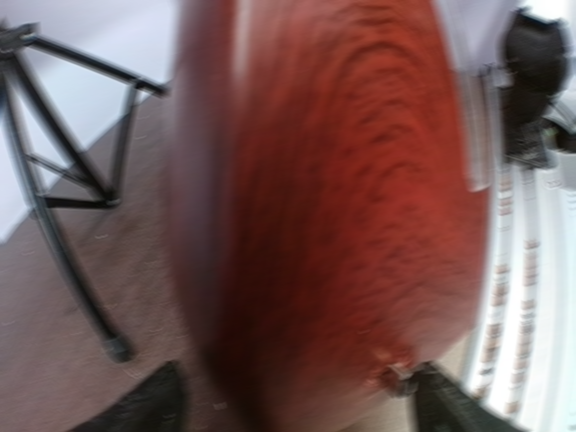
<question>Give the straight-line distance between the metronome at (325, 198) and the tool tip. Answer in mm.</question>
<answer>71 millimetres</answer>
